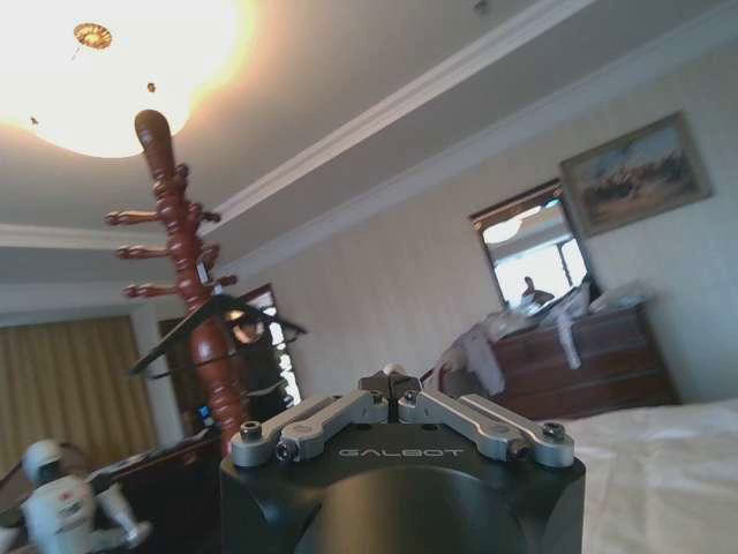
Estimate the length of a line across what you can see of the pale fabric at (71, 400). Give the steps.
Real size ≈ 125.9 cm
Opposite edges: (64, 323), (76, 444)
Size in pixels = √((76 - 64)² + (444 - 323)²) = 122 px
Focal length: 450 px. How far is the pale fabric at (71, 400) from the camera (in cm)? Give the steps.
Depth = focal length × real size / size in pixels = 450 × 125.9 / 122 = 464.4 cm
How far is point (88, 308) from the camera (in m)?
4.568
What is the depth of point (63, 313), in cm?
446.1
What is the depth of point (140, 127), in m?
1.065
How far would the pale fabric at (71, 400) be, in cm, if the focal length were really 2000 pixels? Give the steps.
Depth = focal length × real size / size in pixels = 2000 × 125.9 / 122 = 2063.9 cm
